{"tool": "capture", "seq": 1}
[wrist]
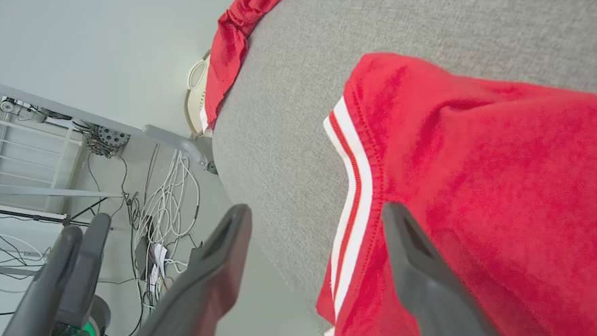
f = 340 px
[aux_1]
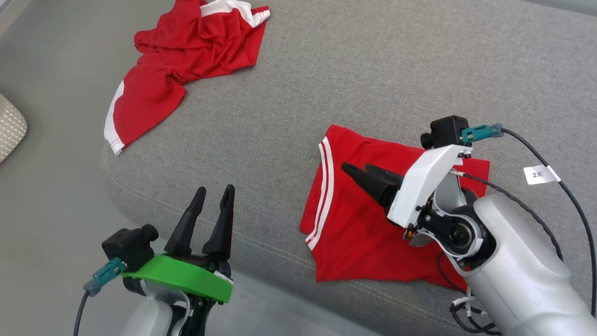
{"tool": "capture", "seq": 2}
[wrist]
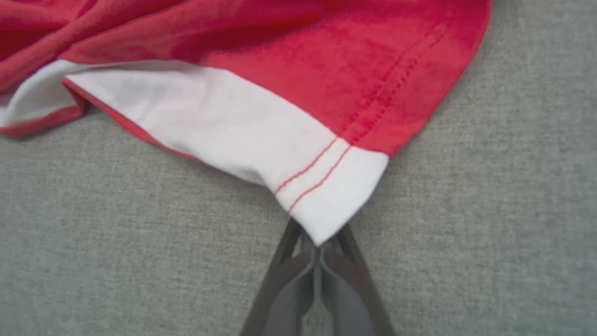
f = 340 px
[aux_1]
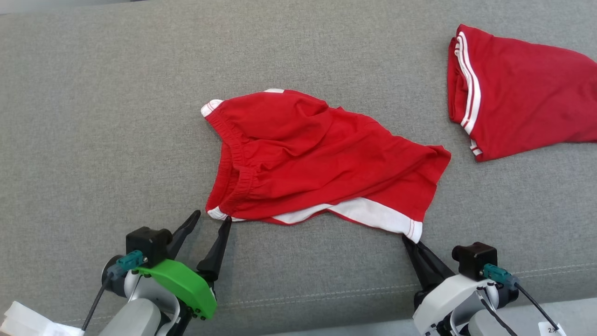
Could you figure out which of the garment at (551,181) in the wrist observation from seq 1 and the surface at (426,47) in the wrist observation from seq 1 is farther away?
The surface at (426,47) in the wrist observation from seq 1
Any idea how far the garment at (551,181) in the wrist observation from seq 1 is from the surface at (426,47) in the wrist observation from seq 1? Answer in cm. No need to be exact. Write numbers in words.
Nine centimetres
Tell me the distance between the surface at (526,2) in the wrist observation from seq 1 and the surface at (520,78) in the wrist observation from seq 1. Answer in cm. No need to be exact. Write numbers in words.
Three centimetres
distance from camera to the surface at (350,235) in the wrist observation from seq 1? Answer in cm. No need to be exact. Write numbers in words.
Sixteen centimetres
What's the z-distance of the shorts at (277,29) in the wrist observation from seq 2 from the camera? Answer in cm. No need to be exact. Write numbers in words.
Twelve centimetres
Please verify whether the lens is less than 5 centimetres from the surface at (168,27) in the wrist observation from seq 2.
No
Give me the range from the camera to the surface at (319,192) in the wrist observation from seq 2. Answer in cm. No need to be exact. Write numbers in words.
Nine centimetres
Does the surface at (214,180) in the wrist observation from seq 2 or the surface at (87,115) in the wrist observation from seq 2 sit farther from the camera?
The surface at (87,115) in the wrist observation from seq 2
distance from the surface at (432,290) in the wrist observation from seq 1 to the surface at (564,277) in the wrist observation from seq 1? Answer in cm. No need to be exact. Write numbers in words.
Six centimetres
